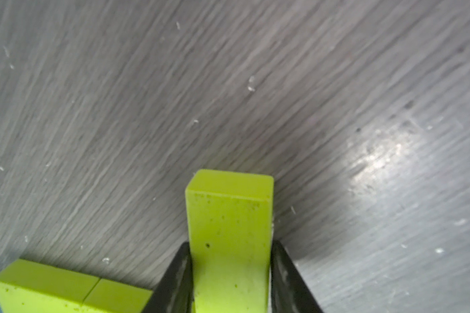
The short matte lime-green brick at pixel (228, 198) is at a depth of 0.073 m.
Along its own axes, the gripper should go toward the short matte lime-green brick at pixel (228, 198) by 0.004 m left and 0.035 m up.
The fingertips will meet the small end block at pixel (114, 304) after a gripper-frame move of 0.063 m left, 0.039 m down and 0.001 m forward.
